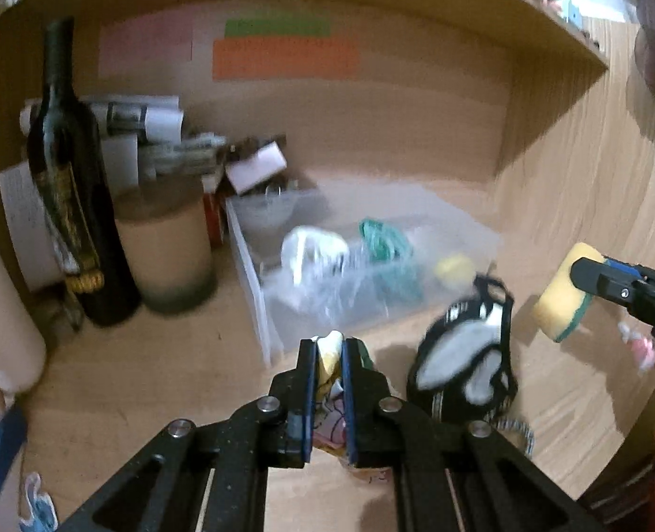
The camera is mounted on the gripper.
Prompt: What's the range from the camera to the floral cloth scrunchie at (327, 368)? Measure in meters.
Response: Roughly 0.111 m

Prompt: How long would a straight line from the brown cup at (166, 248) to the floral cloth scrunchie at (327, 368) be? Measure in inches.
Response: Roughly 6.9 in

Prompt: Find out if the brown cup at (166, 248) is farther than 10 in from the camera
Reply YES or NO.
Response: NO

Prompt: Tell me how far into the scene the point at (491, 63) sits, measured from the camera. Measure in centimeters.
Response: Roughly 36.7 cm

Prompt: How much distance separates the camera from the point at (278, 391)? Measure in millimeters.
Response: Roughly 88 mm

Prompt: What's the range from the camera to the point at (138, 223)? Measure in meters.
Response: Roughly 0.190 m

